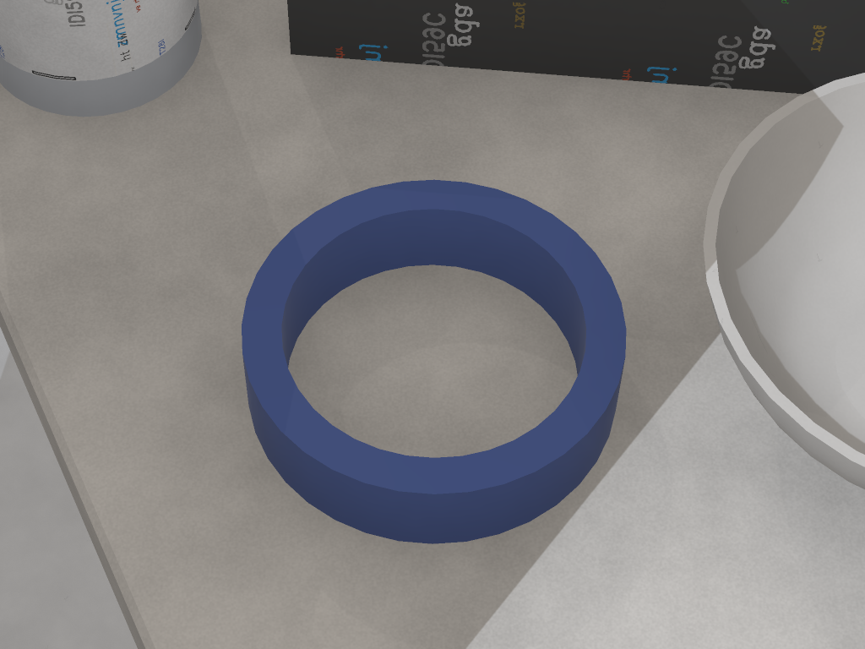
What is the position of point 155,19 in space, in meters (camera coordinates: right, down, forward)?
(-0.077, -0.085, 0.506)

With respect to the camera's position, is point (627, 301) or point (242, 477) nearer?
point (242, 477)

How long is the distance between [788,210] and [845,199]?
0.064 ft

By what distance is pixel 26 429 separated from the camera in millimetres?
1540

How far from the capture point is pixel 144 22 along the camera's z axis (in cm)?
50.3

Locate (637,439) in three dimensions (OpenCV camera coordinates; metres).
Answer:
(0.052, 0.029, 0.463)

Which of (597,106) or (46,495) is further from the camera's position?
(46,495)

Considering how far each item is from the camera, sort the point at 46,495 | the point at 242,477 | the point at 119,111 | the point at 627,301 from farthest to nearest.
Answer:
the point at 46,495 → the point at 119,111 → the point at 627,301 → the point at 242,477

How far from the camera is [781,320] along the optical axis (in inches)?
18.62

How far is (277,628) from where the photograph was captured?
431mm

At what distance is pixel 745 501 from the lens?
45.3cm

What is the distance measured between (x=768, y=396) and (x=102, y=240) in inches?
7.49

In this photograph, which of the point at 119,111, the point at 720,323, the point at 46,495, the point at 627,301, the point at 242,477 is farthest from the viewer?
the point at 46,495

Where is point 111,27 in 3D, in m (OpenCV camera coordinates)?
(-0.088, -0.081, 0.498)

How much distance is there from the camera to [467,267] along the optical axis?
1.618ft

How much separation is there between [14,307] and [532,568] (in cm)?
15.6

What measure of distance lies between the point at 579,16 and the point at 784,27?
57 millimetres

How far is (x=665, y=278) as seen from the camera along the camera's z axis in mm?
493

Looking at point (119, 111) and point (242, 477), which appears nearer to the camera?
point (242, 477)

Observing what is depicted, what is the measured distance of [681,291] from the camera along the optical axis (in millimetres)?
491

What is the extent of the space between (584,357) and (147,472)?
0.370 feet

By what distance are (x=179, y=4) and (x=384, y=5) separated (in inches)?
2.29

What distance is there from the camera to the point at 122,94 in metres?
0.52
